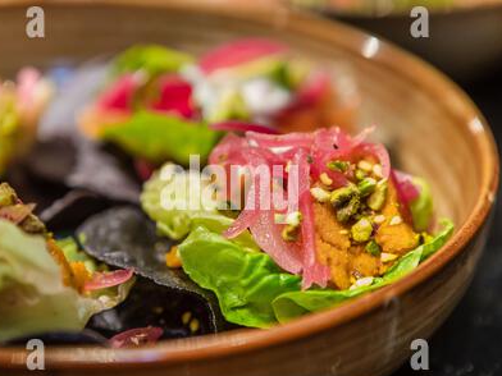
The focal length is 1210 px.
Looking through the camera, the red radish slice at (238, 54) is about 47 centimeters away.
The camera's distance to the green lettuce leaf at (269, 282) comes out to 32 centimeters.
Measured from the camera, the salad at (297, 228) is 32 centimeters away.
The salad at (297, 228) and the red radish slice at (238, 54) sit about 16 centimeters from each other.
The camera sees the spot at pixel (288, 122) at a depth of 44 centimeters.
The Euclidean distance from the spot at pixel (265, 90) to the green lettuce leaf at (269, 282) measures 14 centimeters.
